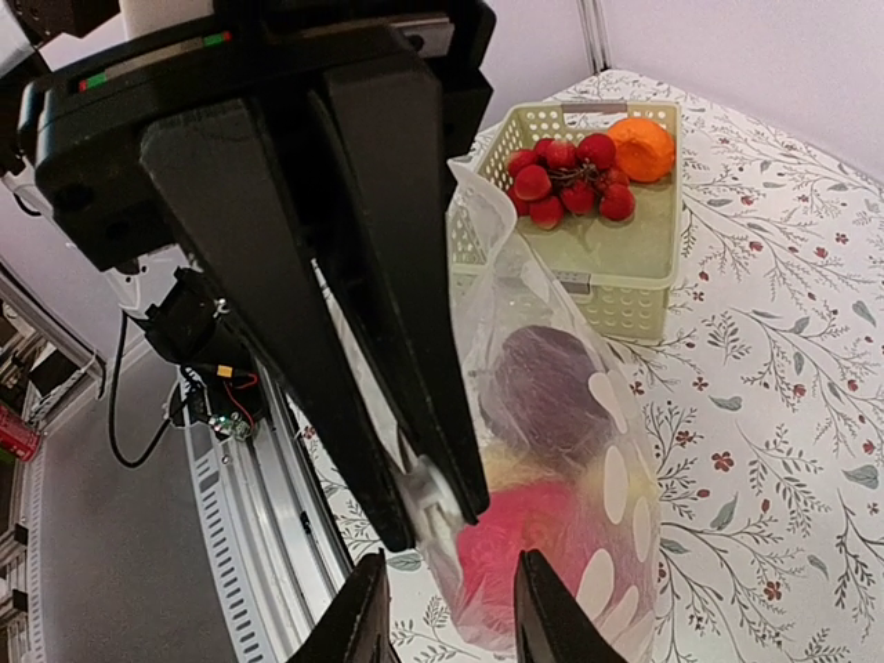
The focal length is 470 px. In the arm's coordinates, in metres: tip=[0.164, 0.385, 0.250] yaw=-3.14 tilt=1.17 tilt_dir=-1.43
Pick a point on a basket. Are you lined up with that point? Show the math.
Basket: at (605, 249)
Going straight down, the gripper lands at: (450, 570)
Offset right in the image: about 0.097 m
Offset up in the image: about 0.333 m
Image right, in the arm's axes = (cos(yaw), sin(yaw)) = (cos(-3.14), sin(-3.14)) = (-1.000, -0.002)
Image up, in the arm's axes = (-sin(yaw), cos(yaw)) = (0.002, -1.000)
Move = offset right * image right + offset up * image up = 0.097 * (-1.000, -0.002) + 0.333 * (0.002, -1.000) = (-0.096, -0.333) m
Target = tip + move = (0.164, 0.385) + (-0.096, -0.333) = (0.068, 0.052) m
Distance to move = sqrt((-0.096)^2 + (-0.333)^2) = 0.347 m
Lined up (within 0.02 m)? 0.347 >= 0.02, so no
